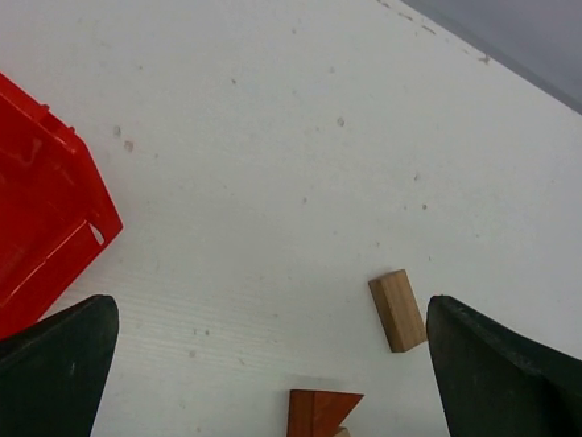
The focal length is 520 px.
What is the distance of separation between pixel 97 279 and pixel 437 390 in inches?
11.13

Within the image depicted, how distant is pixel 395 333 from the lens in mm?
396

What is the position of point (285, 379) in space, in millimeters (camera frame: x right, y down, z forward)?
(-4, 110, 346)

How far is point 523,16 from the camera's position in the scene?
0.580 m

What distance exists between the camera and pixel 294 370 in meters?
0.352

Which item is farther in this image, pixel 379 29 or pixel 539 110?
pixel 539 110

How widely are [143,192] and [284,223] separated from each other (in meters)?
0.104

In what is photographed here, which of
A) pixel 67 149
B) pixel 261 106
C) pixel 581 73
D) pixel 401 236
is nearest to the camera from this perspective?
pixel 67 149

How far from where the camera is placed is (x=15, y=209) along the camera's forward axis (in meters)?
0.282

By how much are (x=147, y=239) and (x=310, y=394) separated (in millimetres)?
143

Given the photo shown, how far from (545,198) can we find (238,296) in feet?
1.322

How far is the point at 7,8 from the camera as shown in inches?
12.28

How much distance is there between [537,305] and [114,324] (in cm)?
48.3

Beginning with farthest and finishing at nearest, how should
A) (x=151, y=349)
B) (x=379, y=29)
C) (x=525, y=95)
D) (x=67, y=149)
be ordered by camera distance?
(x=525, y=95), (x=379, y=29), (x=151, y=349), (x=67, y=149)

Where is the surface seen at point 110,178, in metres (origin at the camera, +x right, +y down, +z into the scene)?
(-0.111, -0.024, 0.318)

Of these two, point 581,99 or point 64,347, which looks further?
point 581,99

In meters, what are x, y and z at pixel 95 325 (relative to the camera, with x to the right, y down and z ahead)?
(-0.051, 0.028, 0.133)

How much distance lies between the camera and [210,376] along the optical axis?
31.8 centimetres

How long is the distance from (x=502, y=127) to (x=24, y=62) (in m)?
0.462

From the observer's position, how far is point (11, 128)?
24.0 cm

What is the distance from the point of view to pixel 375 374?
387 millimetres

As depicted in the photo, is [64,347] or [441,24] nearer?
[64,347]

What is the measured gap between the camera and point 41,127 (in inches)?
9.03
